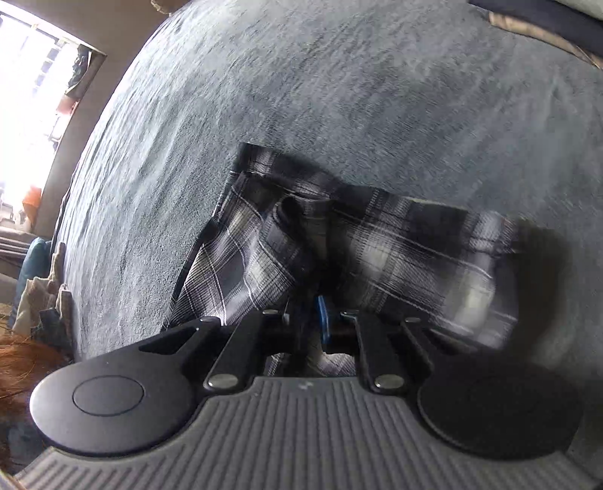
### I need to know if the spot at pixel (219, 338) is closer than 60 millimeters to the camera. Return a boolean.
false

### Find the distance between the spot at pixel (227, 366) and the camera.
Depth: 64 millimeters.

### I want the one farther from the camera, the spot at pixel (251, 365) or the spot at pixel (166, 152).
The spot at pixel (166, 152), it's more distant.

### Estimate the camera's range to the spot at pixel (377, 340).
About 78 millimeters.

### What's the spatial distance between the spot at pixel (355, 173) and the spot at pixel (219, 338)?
About 142 millimeters, straight-line.

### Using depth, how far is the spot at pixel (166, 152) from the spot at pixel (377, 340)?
Roughly 377 millimeters.

